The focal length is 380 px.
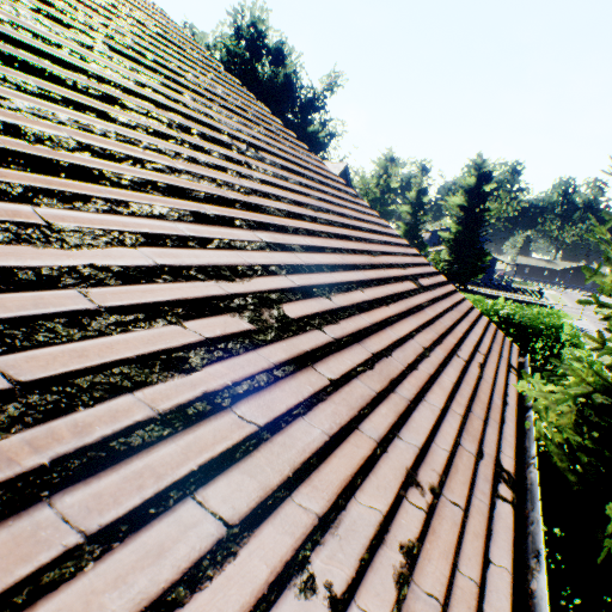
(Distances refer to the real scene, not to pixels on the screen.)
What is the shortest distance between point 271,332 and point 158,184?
3.33 ft

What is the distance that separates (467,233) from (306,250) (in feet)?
157

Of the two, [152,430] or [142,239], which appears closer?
[152,430]

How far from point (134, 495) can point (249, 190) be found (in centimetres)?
240

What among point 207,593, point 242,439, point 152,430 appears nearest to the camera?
point 207,593

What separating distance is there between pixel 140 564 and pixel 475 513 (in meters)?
1.98

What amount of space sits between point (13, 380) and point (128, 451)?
343mm

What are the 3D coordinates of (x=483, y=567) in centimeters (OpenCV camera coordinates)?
(88, 131, 190)

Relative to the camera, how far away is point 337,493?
1504mm

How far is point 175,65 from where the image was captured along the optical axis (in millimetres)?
3655

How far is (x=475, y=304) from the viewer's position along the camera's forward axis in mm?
20500

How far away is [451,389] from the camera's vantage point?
10.8 ft

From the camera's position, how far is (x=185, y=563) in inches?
37.0

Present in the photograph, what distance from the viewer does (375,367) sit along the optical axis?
251 cm

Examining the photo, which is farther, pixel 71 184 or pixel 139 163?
pixel 139 163

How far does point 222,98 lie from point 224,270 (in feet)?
9.68

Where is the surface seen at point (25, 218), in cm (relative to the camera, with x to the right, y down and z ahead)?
(-97, -30, 129)

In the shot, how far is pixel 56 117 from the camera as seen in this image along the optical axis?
1.79 meters

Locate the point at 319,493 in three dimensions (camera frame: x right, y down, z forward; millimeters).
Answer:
(49, 717, 1435)

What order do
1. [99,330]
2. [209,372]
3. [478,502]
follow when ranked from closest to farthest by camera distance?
1. [99,330]
2. [209,372]
3. [478,502]

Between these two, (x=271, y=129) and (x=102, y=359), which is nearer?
(x=102, y=359)

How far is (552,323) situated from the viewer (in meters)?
19.1

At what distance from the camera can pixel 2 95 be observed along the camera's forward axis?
1.62m
